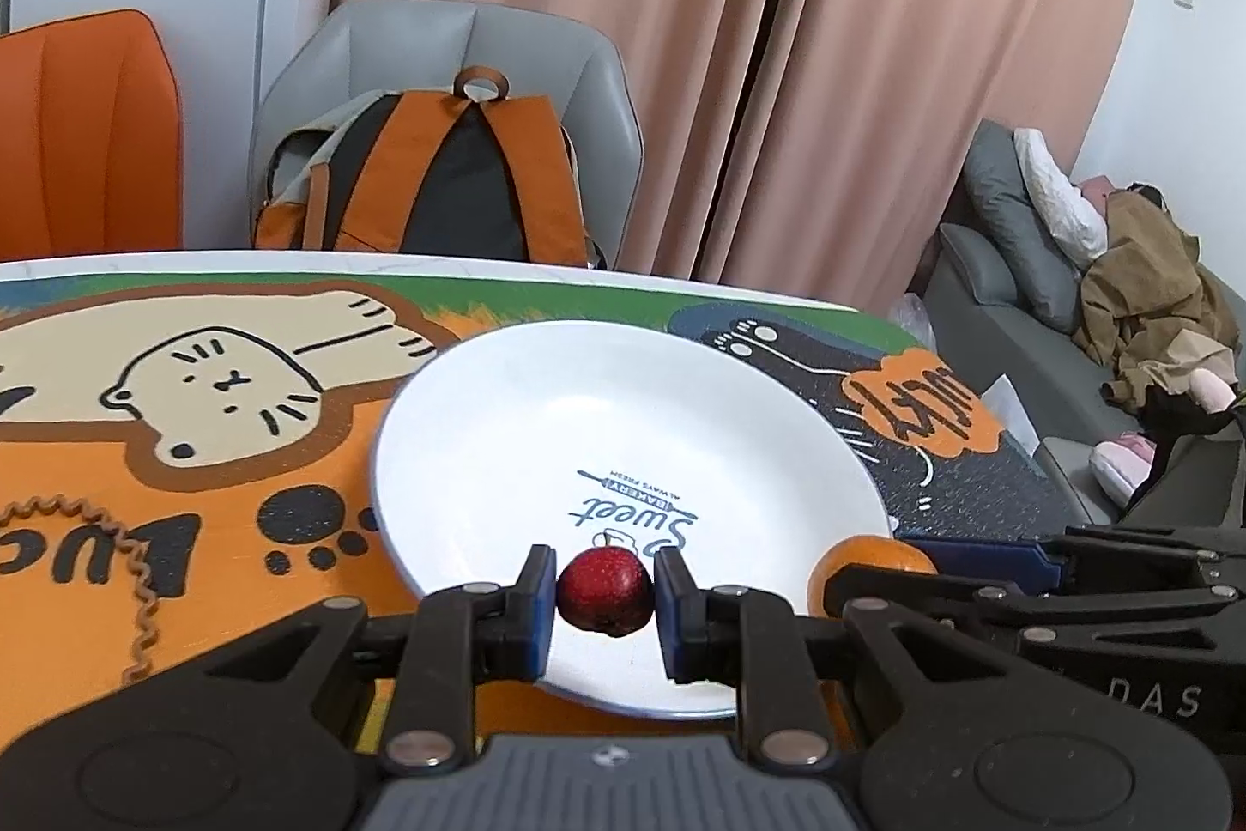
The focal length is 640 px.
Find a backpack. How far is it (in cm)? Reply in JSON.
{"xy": [421, 172], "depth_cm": 60.8}
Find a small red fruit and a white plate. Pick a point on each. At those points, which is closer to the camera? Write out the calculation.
Small red fruit: at (602, 586), depth ≈ 12.5 cm
White plate: at (559, 435), depth ≈ 28.9 cm
Comparison: 12.5 < 28.9
Closer: small red fruit
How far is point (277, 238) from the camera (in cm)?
58.5
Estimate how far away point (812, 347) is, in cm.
44.3
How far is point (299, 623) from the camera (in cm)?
8.5
